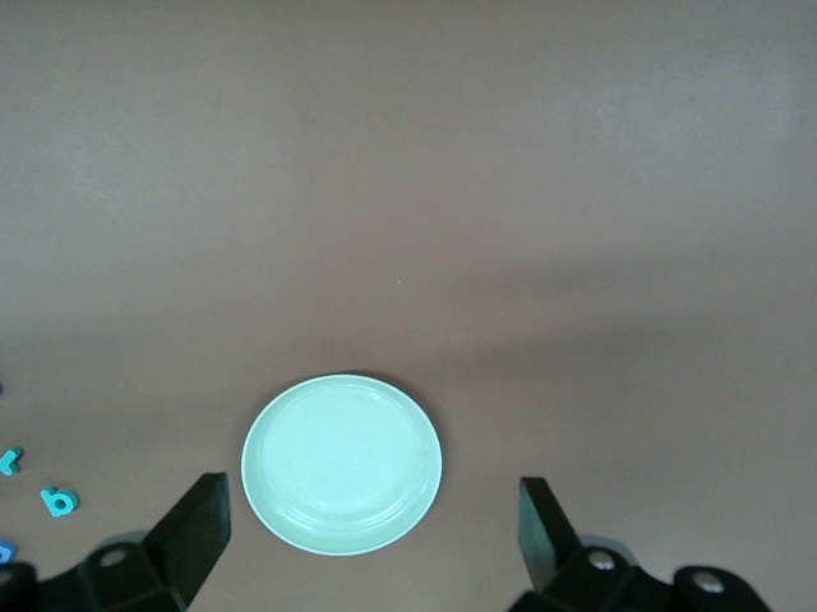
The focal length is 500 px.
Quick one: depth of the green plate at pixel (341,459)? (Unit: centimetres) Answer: 51.0 cm
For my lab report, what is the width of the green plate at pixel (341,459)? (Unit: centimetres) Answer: 19.7 cm
